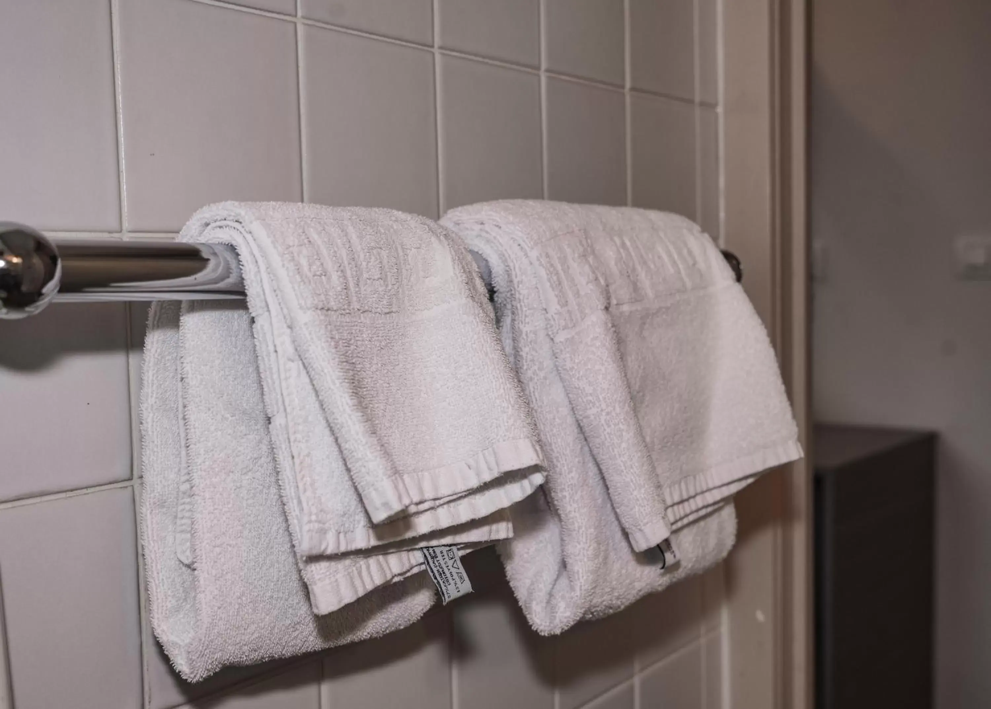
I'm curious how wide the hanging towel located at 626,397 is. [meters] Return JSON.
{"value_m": 0.183}

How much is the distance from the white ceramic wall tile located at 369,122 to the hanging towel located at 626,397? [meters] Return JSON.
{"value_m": 0.287}

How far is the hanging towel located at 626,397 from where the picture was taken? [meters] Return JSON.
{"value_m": 0.968}

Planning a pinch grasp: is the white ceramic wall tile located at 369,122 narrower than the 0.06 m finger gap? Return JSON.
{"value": false}

